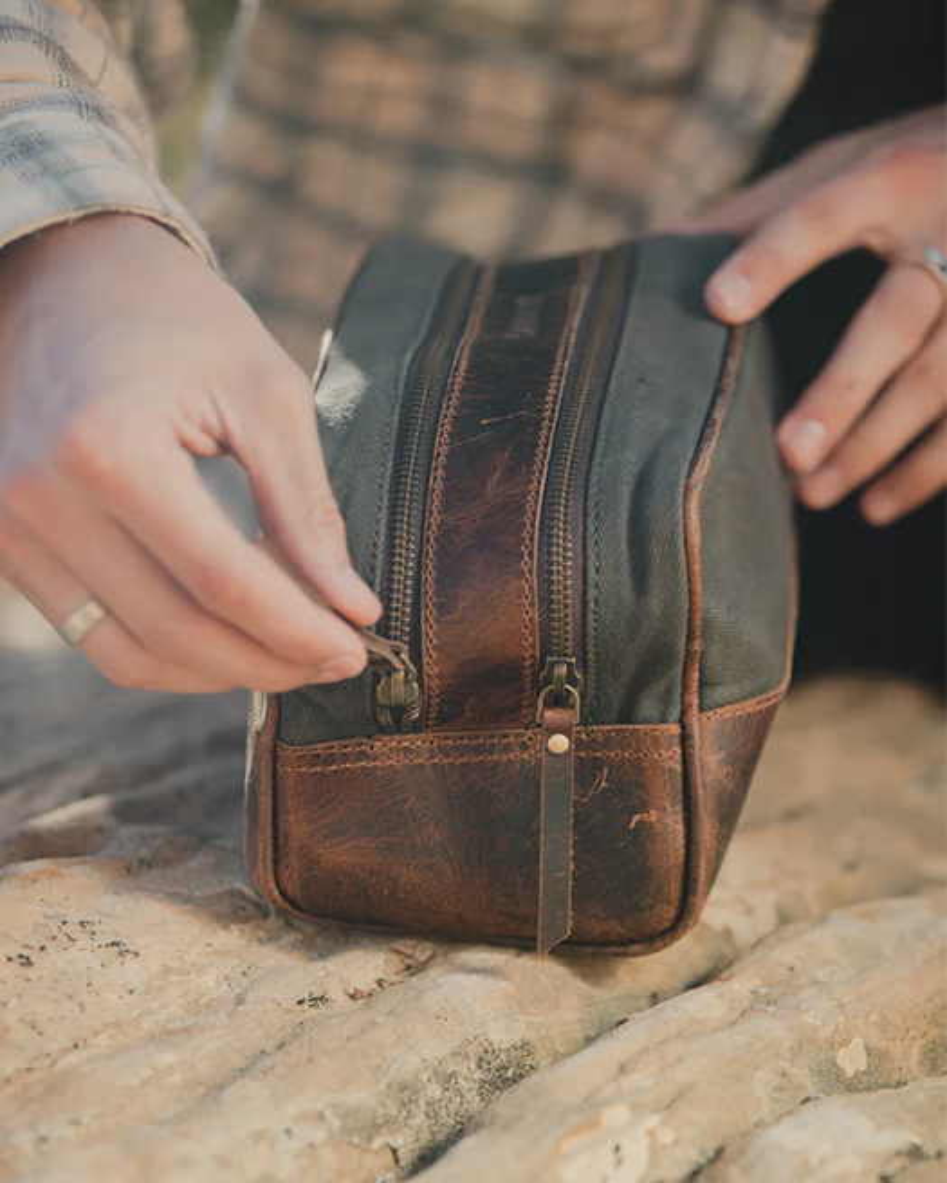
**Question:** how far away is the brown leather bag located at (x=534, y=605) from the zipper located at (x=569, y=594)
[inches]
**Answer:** about 0.4in

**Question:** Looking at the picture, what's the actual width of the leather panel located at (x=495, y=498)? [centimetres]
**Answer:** about 3.1cm

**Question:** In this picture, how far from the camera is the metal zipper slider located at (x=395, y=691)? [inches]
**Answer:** about 18.3in

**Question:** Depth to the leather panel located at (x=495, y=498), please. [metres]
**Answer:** about 0.470m

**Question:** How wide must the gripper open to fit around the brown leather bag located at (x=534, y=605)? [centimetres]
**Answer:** about 12.6cm

